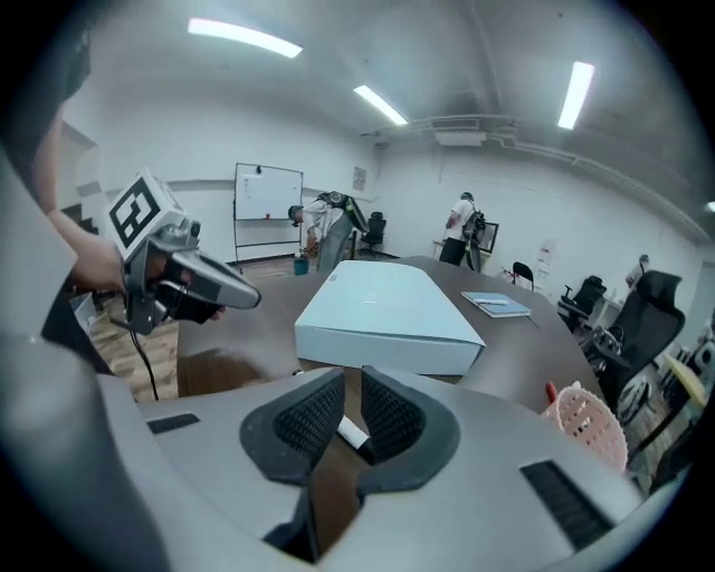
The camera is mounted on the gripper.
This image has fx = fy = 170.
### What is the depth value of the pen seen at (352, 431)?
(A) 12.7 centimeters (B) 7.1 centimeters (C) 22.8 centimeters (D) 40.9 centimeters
A

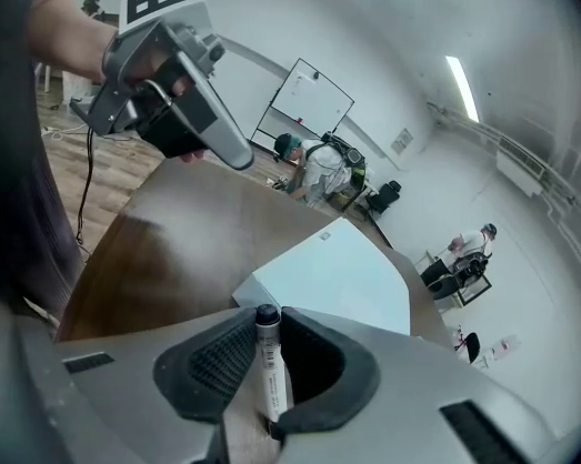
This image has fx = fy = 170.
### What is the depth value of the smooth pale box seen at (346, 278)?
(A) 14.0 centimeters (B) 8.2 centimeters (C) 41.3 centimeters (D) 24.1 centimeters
D

